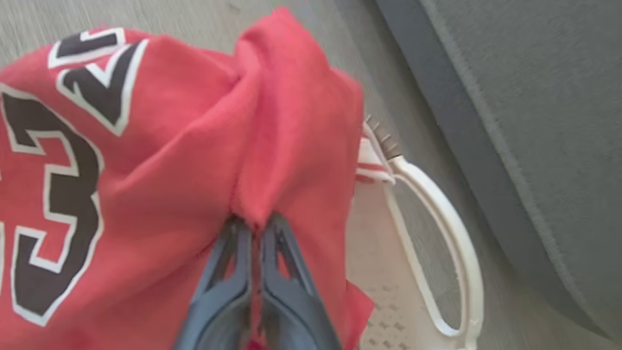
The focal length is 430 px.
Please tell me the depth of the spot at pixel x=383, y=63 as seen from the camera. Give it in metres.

0.460

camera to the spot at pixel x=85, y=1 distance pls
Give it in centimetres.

36.0

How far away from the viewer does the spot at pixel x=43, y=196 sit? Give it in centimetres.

10.6

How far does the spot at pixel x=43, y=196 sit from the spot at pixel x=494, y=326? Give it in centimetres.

43.8

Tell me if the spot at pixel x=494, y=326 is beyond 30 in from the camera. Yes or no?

no

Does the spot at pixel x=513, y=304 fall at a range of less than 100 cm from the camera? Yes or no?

yes

